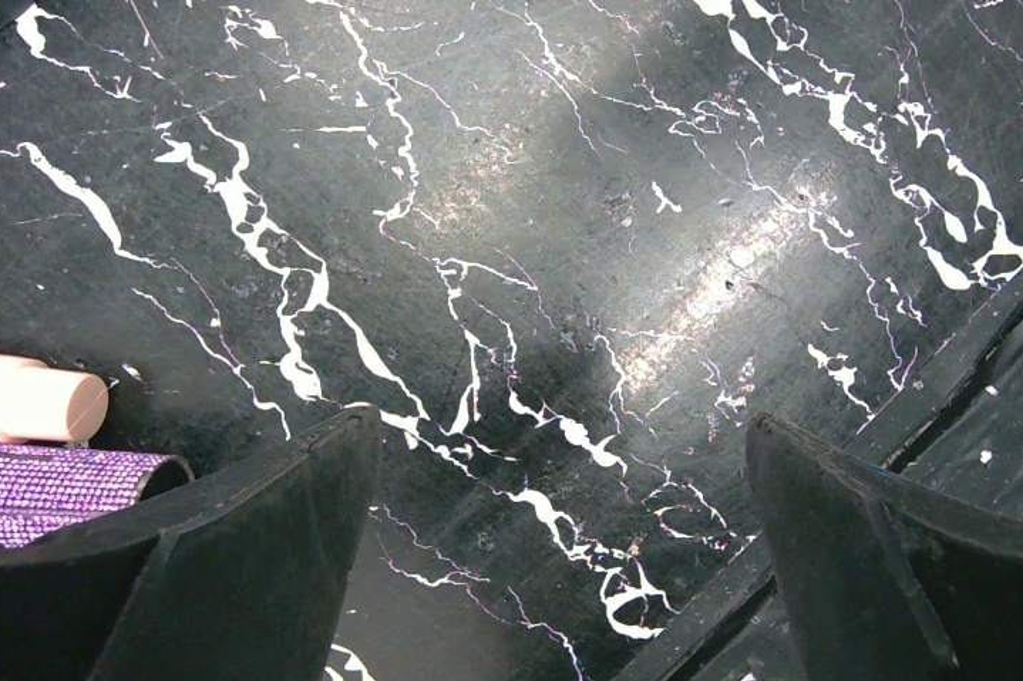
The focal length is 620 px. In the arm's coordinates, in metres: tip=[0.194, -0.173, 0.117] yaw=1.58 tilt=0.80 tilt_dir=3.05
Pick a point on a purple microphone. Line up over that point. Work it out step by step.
Purple microphone: pixel (56, 488)
Where the gripper would land: (538, 370)
Error right in the image ≈ -0.159 m
Error up in the image ≈ -0.032 m
Image right, in the arm's axes = (cos(yaw), sin(yaw)) = (cos(1.58), sin(1.58)) = (-0.009, 1.000)
Image up, in the arm's axes = (-sin(yaw), cos(yaw)) = (-1.000, -0.009)
Move = error right · image right + error up · image up = -0.159 · (-0.009, 1.000) + (-0.032) · (-1.000, -0.009) = (0.033, -0.159) m
Target = tip + move = (0.194, -0.173) + (0.033, -0.159) = (0.227, -0.332) m
Distance to move = √(0.033² + (-0.159)²) = 0.162 m
Lined up already (within 0.02 m)? 0.162 ≥ 0.02, so no
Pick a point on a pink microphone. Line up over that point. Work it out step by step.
Pink microphone: pixel (41, 403)
Where the gripper would land: (538, 370)
Error right in the image ≈ -0.174 m
Error up in the image ≈ -0.006 m
Image right, in the arm's axes = (cos(yaw), sin(yaw)) = (cos(1.58), sin(1.58)) = (-0.009, 1.000)
Image up, in the arm's axes = (-sin(yaw), cos(yaw)) = (-1.000, -0.009)
Move = error right · image right + error up · image up = -0.174 · (-0.009, 1.000) + (-0.006) · (-1.000, -0.009) = (0.008, -0.174) m
Target = tip + move = (0.194, -0.173) + (0.008, -0.174) = (0.202, -0.347) m
Distance to move = √(0.008² + (-0.174)²) = 0.174 m
Lined up already (within 0.02 m)? 0.174 ≥ 0.02, so no
